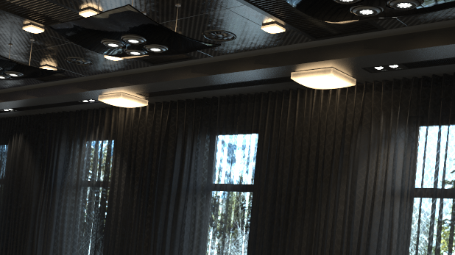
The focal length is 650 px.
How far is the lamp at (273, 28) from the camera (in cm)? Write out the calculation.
Edge pixels: (263, 23), (284, 31)
Actual size ≈ 21.3 cm
Size in pixels = √((284 - 263)² + (31 - 23)²) = 22 px
Depth = focal length · actual size / size in pixels = 650 · 21.3 / 22 = 629.3 cm
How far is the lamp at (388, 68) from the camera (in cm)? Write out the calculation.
Edge pixels: (365, 70), (405, 65)
Actual size ≈ 40.0 cm
Size in pixels = √((405 - 365)² + (70 - 65)²) = 40 px
Depth = focal length · actual size / size in pixels = 650 · 40.0 / 40 = 650.0 cm
